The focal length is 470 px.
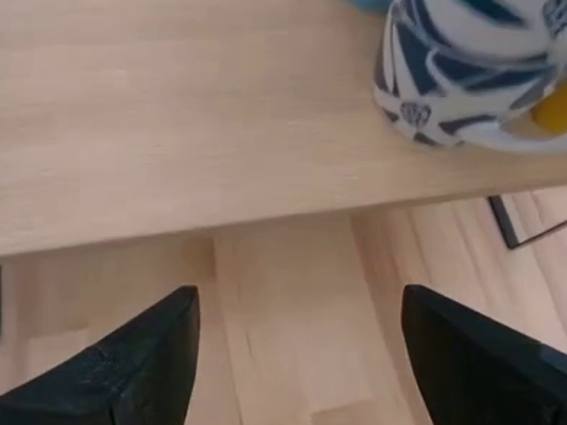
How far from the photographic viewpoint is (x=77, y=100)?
0.217 m

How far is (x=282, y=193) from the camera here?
0.217 m

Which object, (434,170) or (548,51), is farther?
(434,170)

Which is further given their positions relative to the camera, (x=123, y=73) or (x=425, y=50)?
(x=123, y=73)

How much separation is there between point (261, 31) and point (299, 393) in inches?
9.19

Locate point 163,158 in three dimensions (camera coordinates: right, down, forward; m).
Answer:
(-0.055, -0.024, 0.213)

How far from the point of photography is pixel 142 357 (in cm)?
6.8

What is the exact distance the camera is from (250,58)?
0.243 m

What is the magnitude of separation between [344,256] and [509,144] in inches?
7.52

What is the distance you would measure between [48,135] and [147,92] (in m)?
0.050

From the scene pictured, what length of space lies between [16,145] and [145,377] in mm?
176

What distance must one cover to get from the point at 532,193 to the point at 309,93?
10.69 inches

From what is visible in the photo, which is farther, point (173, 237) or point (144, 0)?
point (144, 0)

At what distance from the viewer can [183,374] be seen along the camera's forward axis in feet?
0.290

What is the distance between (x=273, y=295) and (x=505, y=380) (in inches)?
11.06

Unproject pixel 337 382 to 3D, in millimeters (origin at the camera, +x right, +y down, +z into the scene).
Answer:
(37, 119, 330)

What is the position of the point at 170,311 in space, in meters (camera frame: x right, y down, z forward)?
(-0.022, 0.019, 0.088)

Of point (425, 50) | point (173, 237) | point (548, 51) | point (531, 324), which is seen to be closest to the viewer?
point (548, 51)

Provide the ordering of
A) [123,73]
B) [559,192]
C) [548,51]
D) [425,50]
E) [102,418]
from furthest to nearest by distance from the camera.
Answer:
[559,192], [123,73], [425,50], [548,51], [102,418]

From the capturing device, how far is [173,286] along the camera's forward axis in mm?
336

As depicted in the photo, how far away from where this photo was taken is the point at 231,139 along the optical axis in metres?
0.223

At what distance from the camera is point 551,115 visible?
24.5cm

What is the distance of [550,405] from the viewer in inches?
2.41
